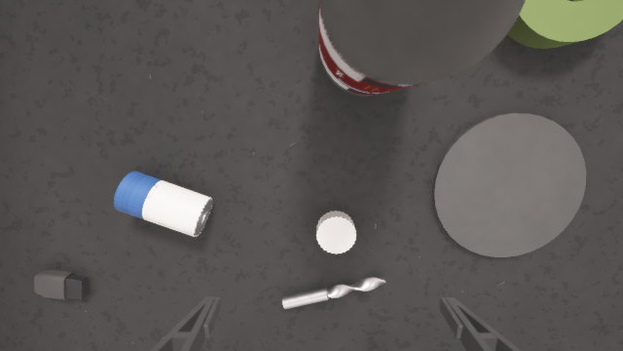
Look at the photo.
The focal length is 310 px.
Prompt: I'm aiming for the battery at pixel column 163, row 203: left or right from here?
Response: My answer: left.

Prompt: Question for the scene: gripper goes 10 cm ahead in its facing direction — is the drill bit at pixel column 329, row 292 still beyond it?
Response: no

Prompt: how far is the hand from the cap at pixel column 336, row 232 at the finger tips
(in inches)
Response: roughly 2.9 in

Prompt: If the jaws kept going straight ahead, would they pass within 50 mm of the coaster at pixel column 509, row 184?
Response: no

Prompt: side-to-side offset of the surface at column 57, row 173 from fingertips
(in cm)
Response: Best guess: 17.4 cm to the left.

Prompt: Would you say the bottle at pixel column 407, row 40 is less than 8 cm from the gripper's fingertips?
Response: no

